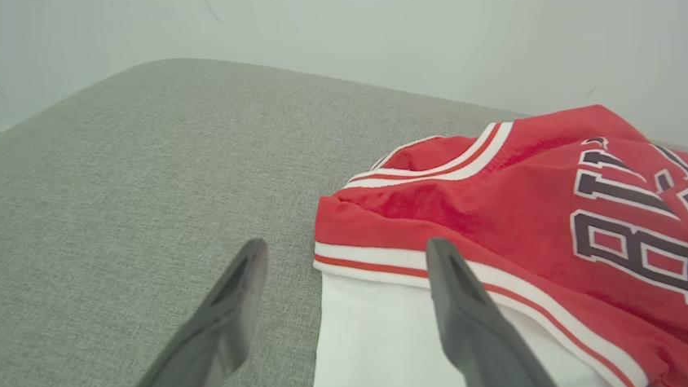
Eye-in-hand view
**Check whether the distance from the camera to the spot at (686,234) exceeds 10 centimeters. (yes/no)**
yes

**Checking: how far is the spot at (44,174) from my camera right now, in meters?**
0.259 meters, roughly.

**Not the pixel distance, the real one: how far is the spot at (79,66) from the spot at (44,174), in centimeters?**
They're about 55.3 centimeters apart.

